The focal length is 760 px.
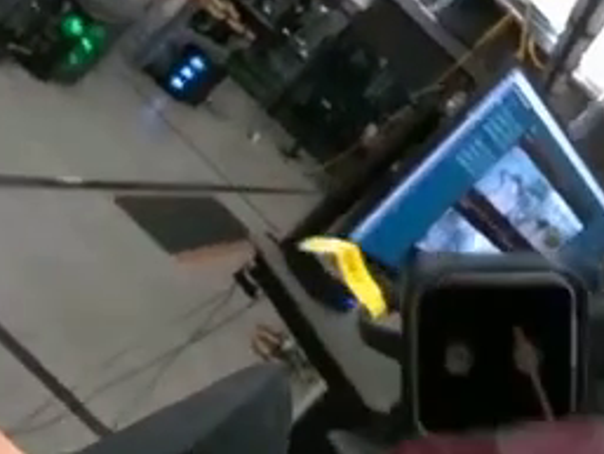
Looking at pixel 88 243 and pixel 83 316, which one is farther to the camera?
pixel 88 243

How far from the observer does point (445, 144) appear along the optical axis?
4.034 ft

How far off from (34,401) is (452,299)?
2380mm

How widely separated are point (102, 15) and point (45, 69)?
426 millimetres

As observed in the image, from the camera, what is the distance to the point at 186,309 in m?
3.559

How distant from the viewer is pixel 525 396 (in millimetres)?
194

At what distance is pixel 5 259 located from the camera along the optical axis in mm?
2905

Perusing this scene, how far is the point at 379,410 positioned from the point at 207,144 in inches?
175.43

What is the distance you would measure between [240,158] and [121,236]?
189.9cm

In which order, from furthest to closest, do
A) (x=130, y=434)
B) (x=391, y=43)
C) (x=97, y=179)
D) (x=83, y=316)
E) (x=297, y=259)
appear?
(x=391, y=43) > (x=97, y=179) > (x=83, y=316) > (x=297, y=259) > (x=130, y=434)

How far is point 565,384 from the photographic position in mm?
194

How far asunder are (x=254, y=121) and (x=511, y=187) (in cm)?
436.5

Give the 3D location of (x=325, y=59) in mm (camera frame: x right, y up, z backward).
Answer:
(181, 1131, -5338)

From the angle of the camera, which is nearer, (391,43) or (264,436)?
(264,436)

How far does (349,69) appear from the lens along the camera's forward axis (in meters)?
5.310

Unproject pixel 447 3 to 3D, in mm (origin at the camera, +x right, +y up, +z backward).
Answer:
(951, 1458, -4960)

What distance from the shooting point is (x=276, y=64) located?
17.817ft

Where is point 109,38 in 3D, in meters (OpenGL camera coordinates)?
(-1.038, 1.049, -4.685)

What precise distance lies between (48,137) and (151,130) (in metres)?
1.350

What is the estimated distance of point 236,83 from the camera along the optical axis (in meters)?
5.588

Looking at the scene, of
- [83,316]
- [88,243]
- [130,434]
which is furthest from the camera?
[88,243]

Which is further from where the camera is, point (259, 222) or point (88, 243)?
point (259, 222)

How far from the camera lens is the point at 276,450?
0.105 metres
